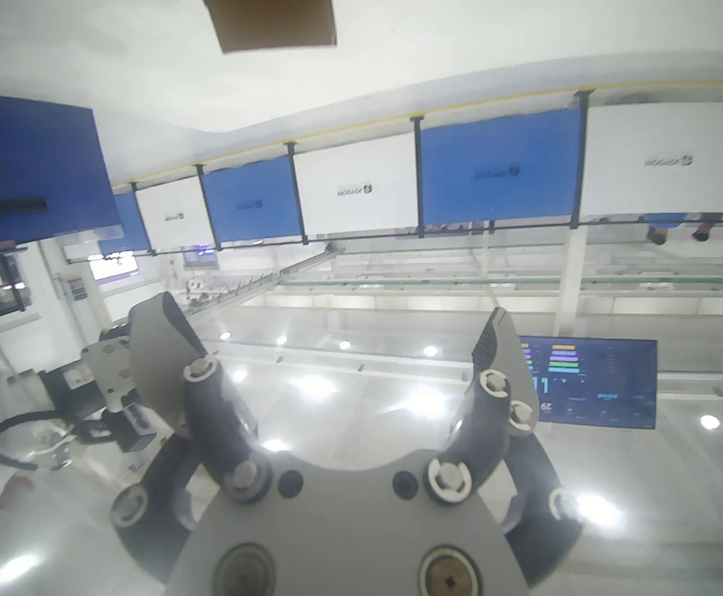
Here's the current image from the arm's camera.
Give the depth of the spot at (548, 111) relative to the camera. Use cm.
The distance from the camera to the spot at (548, 111) is 241.5 centimetres.

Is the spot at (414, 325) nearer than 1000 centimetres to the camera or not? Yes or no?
yes

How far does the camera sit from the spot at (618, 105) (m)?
In camera coordinates, the spot at (618, 105) has a depth of 2.210 metres.

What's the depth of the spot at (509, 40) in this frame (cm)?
The range from the camera to the spot at (509, 40) is 35.0 centimetres.

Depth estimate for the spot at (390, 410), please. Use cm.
The spot at (390, 410) appears at a camera distance of 493.3 centimetres.

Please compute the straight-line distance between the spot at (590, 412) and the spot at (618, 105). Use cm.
The spot at (590, 412) and the spot at (618, 105) sit about 313.0 centimetres from each other.

